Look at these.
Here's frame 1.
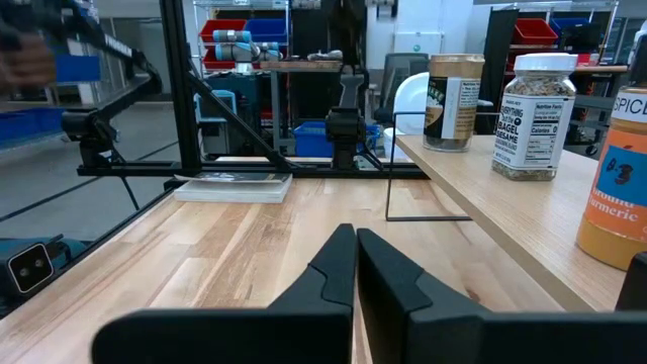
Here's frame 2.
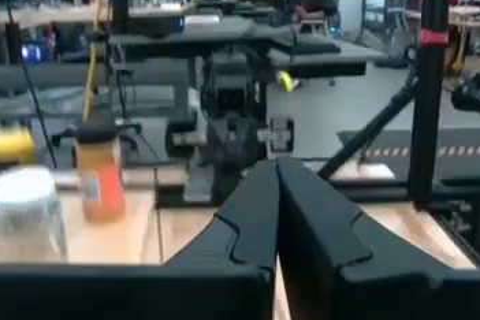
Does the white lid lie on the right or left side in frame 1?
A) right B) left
A)
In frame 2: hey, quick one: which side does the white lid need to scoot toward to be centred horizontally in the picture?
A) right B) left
A)
